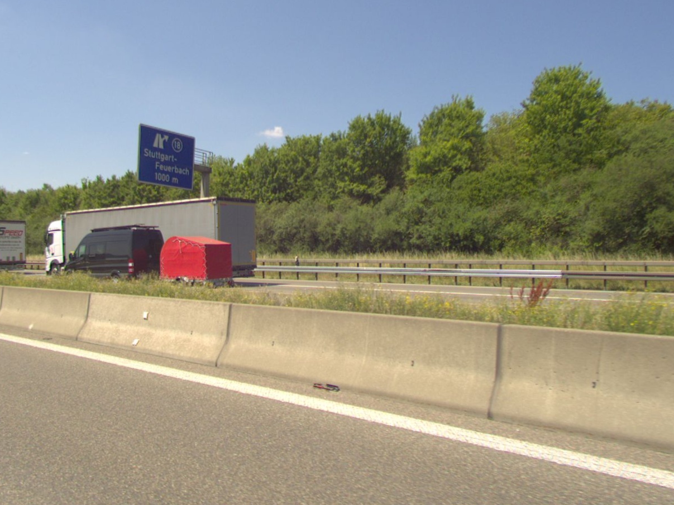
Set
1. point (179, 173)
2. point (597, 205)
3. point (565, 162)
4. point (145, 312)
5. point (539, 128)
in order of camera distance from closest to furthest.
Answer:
point (145, 312) → point (597, 205) → point (179, 173) → point (565, 162) → point (539, 128)

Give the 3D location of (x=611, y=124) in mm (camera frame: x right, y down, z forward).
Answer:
(18518, -8549, 40516)

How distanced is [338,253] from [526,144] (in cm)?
1541

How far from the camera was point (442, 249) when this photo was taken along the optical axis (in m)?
37.6

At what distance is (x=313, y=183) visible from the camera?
183 ft

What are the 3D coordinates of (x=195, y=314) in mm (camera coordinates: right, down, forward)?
(-1972, 835, 7570)

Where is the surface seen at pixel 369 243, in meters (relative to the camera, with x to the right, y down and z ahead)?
(2.23, -0.65, 40.05)

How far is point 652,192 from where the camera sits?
3157 centimetres

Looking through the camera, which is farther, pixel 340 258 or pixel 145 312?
pixel 340 258

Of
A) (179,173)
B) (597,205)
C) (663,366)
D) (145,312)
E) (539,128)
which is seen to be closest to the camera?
(663,366)

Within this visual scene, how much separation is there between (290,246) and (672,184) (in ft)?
85.0

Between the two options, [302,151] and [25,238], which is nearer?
[25,238]

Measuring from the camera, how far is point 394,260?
32.6 meters

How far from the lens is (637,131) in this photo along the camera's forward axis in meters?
37.6

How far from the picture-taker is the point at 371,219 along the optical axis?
42037 mm

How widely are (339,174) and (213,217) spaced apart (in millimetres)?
31961

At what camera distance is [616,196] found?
1262 inches

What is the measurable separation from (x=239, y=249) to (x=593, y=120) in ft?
101

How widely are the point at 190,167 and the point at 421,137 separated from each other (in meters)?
20.2

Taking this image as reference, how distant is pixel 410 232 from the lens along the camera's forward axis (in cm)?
3900

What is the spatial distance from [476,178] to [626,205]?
10.5m

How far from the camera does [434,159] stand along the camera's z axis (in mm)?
43253

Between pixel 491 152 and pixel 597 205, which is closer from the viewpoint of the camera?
pixel 597 205
